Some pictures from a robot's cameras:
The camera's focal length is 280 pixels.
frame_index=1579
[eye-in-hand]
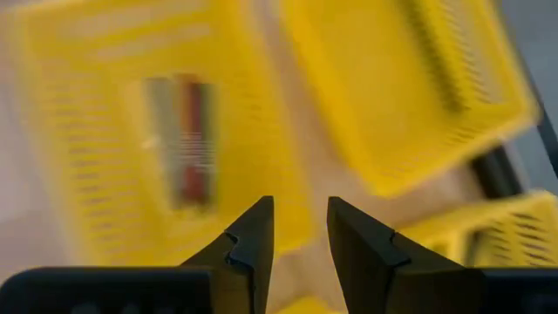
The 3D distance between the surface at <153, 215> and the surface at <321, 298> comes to 13.2 centimetres.
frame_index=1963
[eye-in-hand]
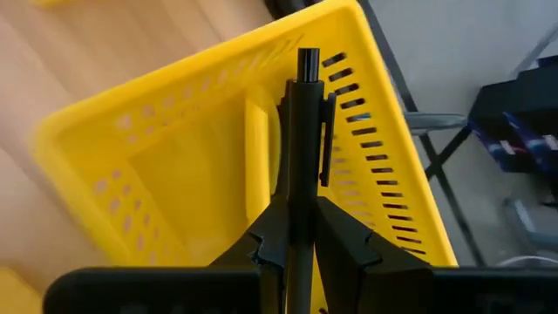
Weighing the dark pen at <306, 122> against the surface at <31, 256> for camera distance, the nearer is the dark pen at <306, 122>.
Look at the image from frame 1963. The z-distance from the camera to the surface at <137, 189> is 11.5 centimetres.
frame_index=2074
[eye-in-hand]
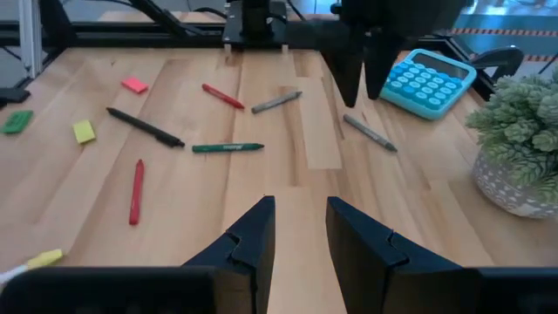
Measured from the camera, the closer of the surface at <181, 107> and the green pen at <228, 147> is the green pen at <228, 147>.
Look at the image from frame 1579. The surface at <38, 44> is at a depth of 18.5 centimetres.
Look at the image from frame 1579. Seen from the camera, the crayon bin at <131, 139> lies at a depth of 18.9 centimetres.
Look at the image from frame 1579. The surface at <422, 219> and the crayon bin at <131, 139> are 21.9 centimetres apart.
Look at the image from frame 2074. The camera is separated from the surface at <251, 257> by 6.2 centimetres.
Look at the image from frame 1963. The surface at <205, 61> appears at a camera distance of 8.3 centimetres.
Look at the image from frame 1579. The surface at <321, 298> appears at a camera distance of 20.6 centimetres.
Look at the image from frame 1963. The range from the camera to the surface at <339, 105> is 13.0 centimetres.
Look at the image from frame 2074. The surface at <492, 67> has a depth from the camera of 47.9 centimetres.
